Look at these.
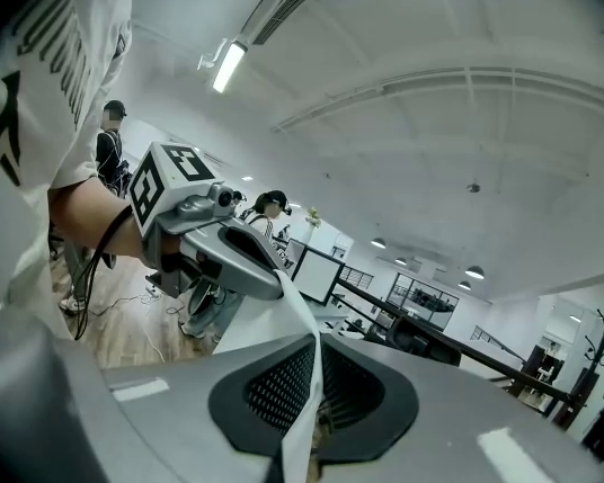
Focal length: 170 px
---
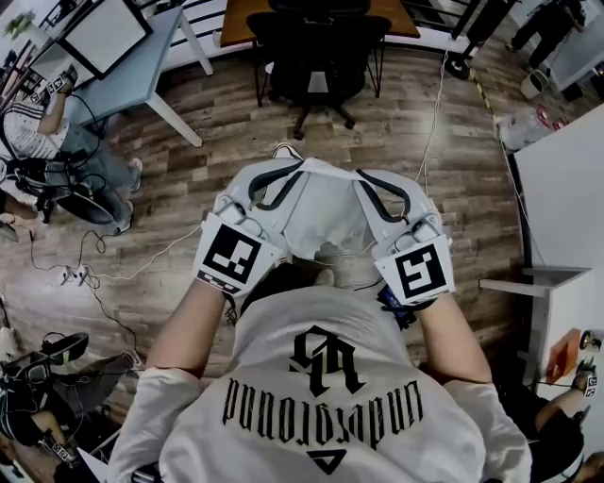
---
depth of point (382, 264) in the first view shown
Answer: 19.9 ft
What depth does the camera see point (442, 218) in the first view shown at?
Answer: 12.6 ft
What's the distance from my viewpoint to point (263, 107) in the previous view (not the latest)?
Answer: 10.3 ft
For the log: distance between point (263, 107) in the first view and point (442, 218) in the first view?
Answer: 17.2 ft
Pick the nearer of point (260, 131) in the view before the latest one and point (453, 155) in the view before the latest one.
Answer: point (453, 155) in the view before the latest one
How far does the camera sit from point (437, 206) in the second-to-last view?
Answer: 11.7 ft
